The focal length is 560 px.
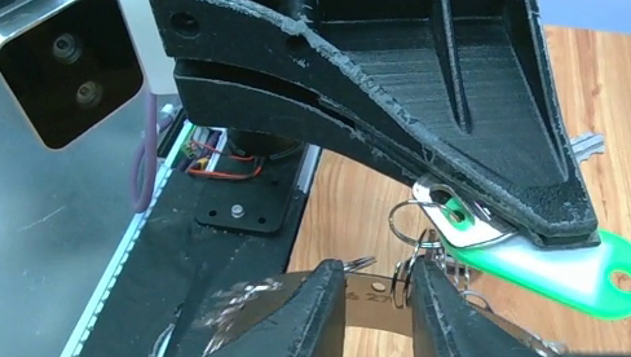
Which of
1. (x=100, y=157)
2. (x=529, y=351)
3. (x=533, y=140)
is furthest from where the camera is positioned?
(x=100, y=157)

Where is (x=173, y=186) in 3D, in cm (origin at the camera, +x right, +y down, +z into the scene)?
(-11.6, 0.8, 47.9)

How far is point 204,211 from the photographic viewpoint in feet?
1.50

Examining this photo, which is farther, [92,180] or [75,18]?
[92,180]

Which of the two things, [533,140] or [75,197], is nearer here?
[533,140]

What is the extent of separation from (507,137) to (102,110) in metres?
0.13

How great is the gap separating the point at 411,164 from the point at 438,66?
0.091 ft

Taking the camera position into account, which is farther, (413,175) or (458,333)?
(413,175)

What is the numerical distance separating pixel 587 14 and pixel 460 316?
0.66 metres

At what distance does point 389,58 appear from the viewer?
0.486 feet

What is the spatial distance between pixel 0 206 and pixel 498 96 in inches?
17.84

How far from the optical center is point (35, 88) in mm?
169

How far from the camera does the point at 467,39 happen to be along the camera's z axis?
5.98 inches

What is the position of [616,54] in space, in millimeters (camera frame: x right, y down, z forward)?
(331, -137, 583)

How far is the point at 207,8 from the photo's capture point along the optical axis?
5.74 inches

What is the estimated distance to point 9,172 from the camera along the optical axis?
50.1 centimetres

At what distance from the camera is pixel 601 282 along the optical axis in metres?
0.12

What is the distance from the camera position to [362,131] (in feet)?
0.49

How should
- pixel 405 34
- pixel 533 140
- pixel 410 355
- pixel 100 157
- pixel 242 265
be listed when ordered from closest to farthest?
1. pixel 533 140
2. pixel 405 34
3. pixel 410 355
4. pixel 242 265
5. pixel 100 157

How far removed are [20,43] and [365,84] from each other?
0.10 meters

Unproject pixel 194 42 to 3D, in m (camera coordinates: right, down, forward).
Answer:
(-0.032, -0.036, 0.155)

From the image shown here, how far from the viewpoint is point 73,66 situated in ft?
0.58

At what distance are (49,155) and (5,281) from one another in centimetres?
12.6
